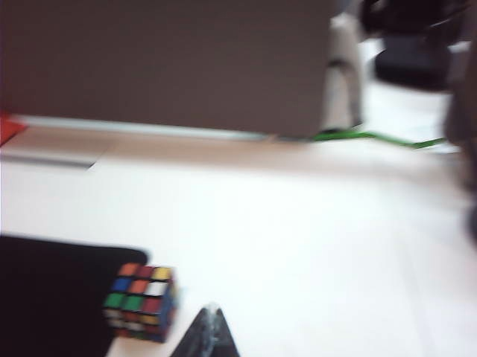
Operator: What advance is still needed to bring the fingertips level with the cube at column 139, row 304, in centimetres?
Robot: The cube at column 139, row 304 is 16.2 cm ahead.
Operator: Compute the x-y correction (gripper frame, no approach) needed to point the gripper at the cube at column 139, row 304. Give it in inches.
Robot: Go 3.9 in to the left and 8.2 in down.
